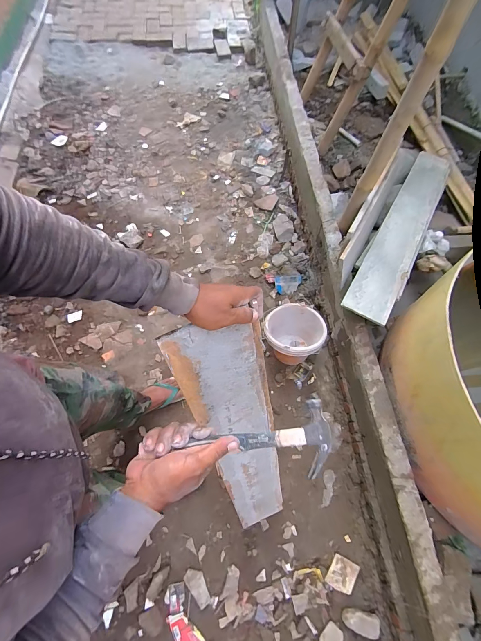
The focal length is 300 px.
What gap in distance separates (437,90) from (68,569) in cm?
297.8

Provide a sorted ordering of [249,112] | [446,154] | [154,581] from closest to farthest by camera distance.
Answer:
[154,581] < [446,154] < [249,112]

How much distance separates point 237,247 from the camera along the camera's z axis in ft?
5.52

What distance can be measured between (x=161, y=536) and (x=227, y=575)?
0.28 m

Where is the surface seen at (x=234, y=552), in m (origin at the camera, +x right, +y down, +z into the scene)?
(-0.022, 0.866, 1.116)

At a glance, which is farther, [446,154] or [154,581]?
[446,154]

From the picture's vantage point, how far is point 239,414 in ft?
2.19

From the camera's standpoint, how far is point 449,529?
0.99m

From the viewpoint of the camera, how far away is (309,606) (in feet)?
3.49

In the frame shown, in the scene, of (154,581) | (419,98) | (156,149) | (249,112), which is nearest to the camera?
(419,98)

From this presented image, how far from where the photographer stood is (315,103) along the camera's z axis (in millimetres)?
2004

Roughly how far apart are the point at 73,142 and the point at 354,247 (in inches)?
74.13

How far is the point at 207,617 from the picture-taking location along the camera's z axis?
1.04 m

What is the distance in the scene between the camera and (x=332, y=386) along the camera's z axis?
4.406ft

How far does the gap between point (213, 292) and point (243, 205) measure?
60.17 inches

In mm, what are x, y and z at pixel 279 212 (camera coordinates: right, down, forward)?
(229, -642, 1776)

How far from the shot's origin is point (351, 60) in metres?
1.47

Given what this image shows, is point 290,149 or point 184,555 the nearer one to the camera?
point 184,555

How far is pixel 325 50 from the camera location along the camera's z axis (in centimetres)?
170.5

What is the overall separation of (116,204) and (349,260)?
1389 millimetres

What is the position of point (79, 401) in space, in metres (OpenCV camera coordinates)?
(-0.339, 0.170, 0.628)

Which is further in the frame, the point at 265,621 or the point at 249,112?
the point at 249,112

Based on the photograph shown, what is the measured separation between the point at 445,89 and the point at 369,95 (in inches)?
22.49
